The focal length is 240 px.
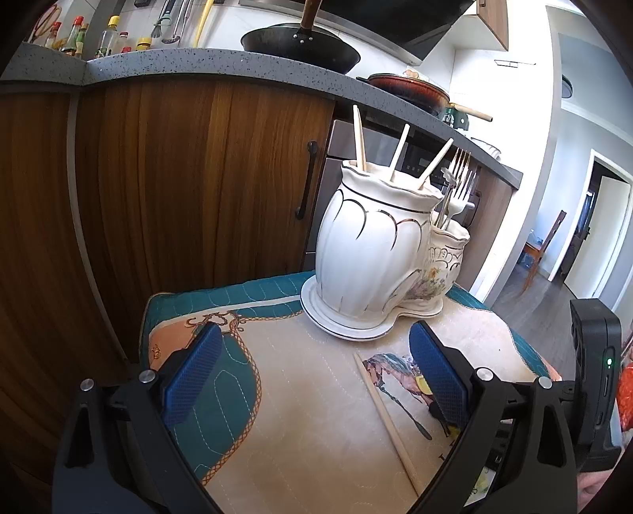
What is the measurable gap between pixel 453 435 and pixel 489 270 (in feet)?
3.945

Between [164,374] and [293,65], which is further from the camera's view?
[293,65]

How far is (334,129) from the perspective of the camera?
412mm

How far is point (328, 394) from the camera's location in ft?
0.560

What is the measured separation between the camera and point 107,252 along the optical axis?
0.338 m

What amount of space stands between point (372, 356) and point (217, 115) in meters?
0.397

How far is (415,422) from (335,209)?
7.34 inches

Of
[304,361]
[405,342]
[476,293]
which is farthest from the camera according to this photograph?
[476,293]

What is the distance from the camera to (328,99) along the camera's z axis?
0.373 meters

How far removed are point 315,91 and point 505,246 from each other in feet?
3.760

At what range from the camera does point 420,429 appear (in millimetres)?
148

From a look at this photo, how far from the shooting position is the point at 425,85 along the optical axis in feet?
1.973

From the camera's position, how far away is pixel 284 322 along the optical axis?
229 mm

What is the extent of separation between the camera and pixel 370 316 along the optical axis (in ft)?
0.676

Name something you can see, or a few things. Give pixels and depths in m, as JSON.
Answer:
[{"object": "holder", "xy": [368, 253], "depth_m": 0.168}]

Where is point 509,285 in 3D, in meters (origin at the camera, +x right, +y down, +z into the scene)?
(1.847, 0.244, 1.737)

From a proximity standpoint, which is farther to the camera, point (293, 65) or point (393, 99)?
point (393, 99)

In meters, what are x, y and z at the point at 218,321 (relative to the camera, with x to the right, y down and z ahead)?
(-0.086, 0.056, 0.204)
